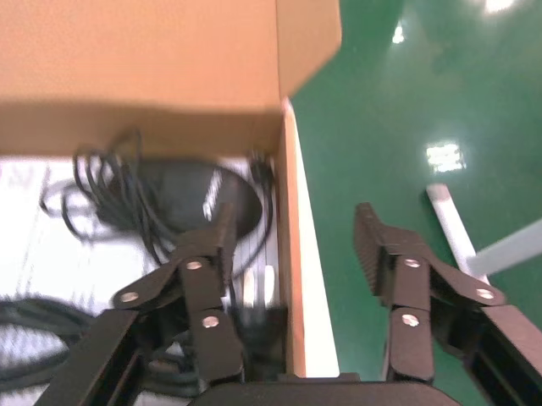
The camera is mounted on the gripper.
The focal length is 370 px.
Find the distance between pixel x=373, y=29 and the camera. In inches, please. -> 51.9 in
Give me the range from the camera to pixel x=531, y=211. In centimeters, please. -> 109.2 cm
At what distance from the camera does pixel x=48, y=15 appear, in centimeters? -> 24.3 cm
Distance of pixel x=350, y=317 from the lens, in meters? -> 0.913 m
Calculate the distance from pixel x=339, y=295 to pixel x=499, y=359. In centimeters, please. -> 87.5 cm
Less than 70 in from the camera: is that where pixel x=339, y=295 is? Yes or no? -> yes
